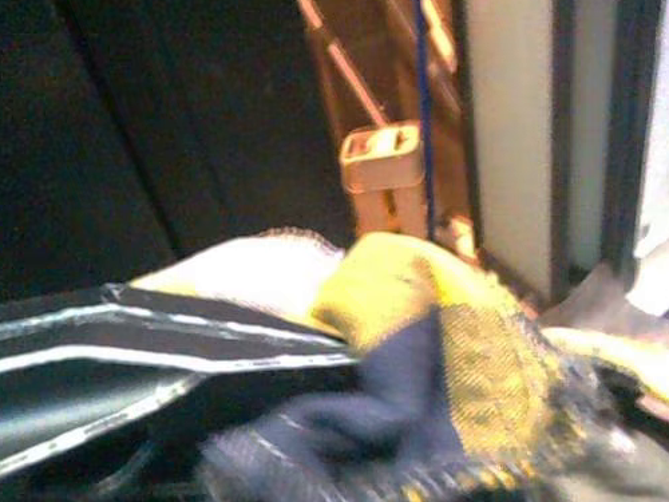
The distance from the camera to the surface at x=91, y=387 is 6.2 centimeters.
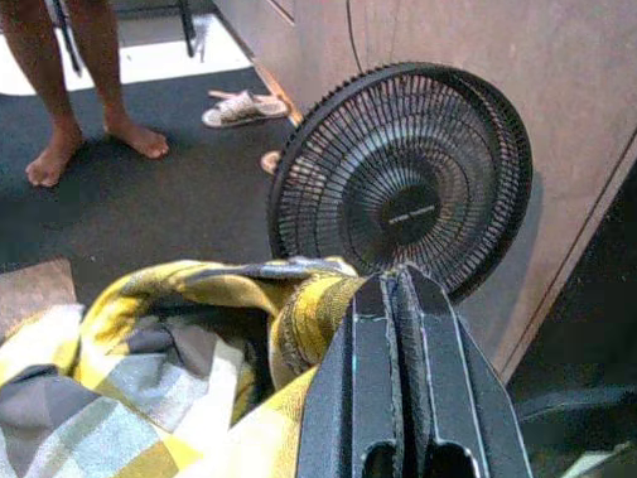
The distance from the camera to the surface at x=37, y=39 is 105.5 centimeters.
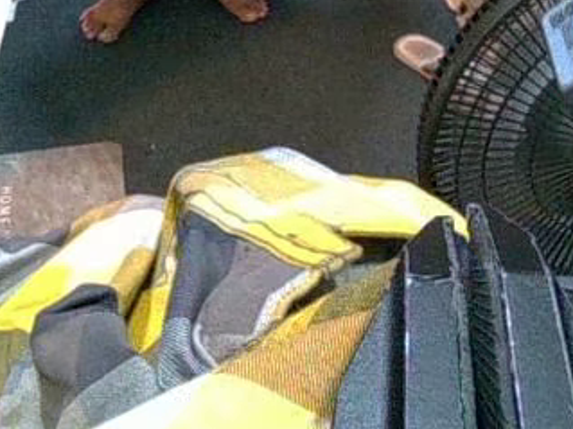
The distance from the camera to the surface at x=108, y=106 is 111.8 centimeters.
